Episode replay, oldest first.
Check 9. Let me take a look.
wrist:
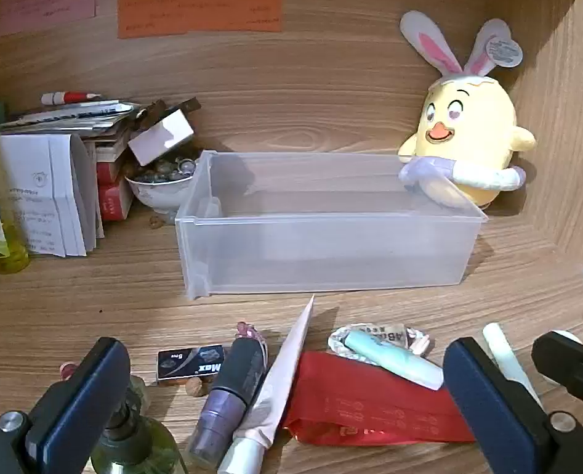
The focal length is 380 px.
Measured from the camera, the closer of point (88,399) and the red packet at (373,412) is point (88,399).
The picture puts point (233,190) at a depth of 424 millimetres.
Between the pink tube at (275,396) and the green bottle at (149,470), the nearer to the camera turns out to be the green bottle.
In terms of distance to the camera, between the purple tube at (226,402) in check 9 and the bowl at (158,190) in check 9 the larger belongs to the bowl.
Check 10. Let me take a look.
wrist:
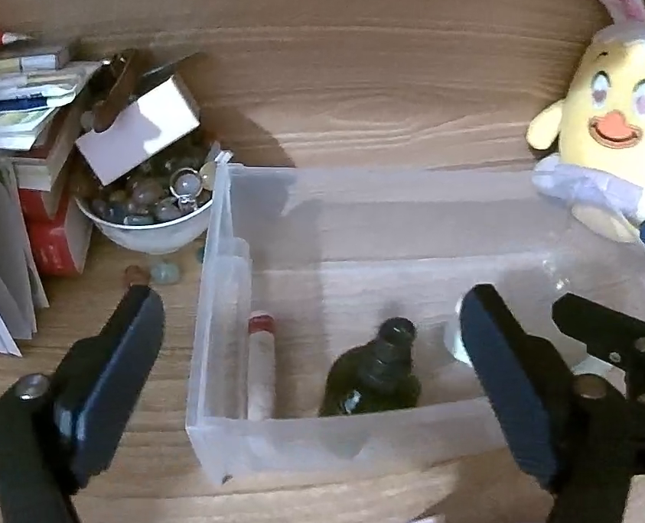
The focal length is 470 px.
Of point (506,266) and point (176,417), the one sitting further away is point (506,266).
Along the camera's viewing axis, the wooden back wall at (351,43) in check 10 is 313 millimetres out.
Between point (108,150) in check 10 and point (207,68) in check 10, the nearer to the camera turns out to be point (108,150) in check 10.
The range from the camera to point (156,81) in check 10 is 243 millimetres.
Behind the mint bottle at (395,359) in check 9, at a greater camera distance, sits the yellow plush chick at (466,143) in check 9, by 192 millimetres.
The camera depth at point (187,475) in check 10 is 212 millimetres.
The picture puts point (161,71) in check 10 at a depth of 246 millimetres.
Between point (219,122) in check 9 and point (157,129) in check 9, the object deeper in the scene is point (219,122) in check 9.
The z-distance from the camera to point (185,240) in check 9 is 273 millimetres.
